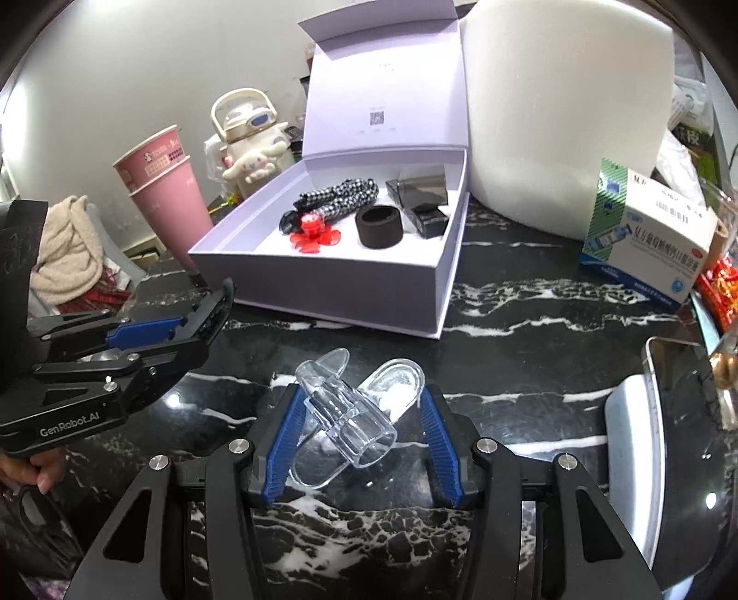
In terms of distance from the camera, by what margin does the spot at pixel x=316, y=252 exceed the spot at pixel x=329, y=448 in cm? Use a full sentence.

The spot at pixel x=316, y=252 sits deeper in the scene than the spot at pixel x=329, y=448, by 12.0 centimeters.

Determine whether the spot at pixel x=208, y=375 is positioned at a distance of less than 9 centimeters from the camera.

no

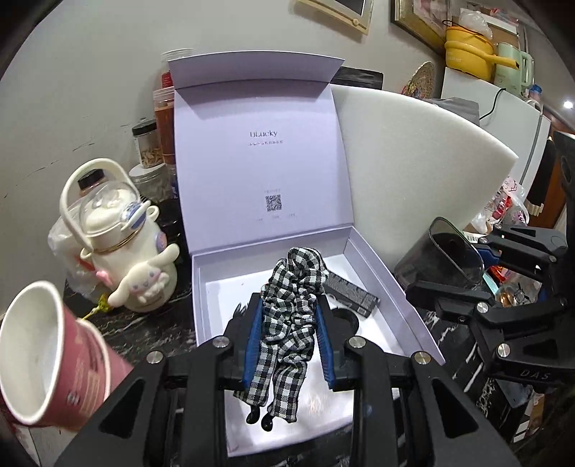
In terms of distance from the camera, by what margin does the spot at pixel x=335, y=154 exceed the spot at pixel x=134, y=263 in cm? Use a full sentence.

The spot at pixel x=335, y=154 sits deeper in the scene than the spot at pixel x=134, y=263, by 9.6 centimeters.

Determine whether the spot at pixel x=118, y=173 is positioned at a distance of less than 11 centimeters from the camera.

no

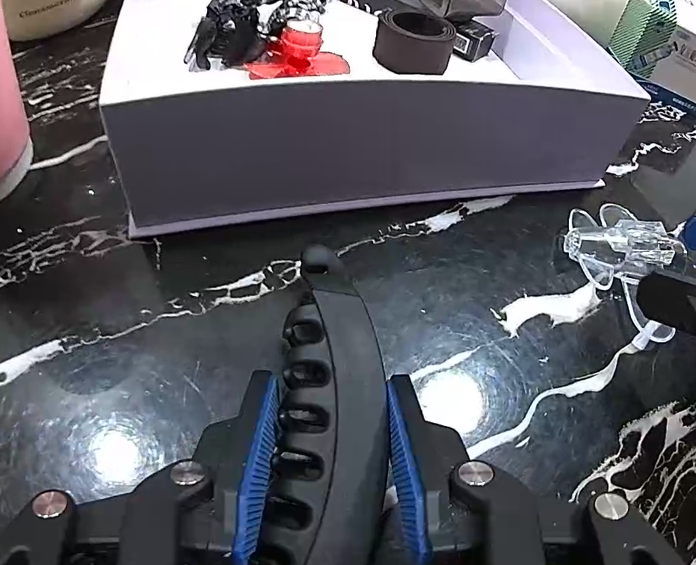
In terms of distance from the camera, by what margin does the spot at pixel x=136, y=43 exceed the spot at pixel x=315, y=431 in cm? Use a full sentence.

The spot at pixel x=136, y=43 sits deeper in the scene than the spot at pixel x=315, y=431, by 4.9 centimeters.

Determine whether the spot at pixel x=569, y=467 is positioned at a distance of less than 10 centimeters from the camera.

no

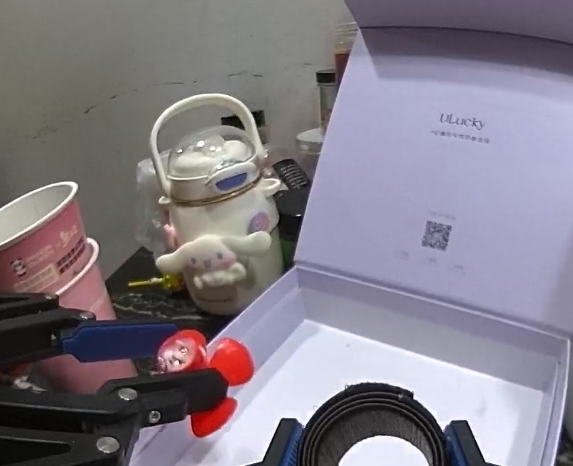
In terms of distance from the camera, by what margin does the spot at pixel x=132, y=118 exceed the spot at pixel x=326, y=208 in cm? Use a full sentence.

The spot at pixel x=132, y=118 sits deeper in the scene than the spot at pixel x=326, y=208, by 32.7 centimeters.

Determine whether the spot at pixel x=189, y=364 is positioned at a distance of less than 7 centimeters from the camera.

no

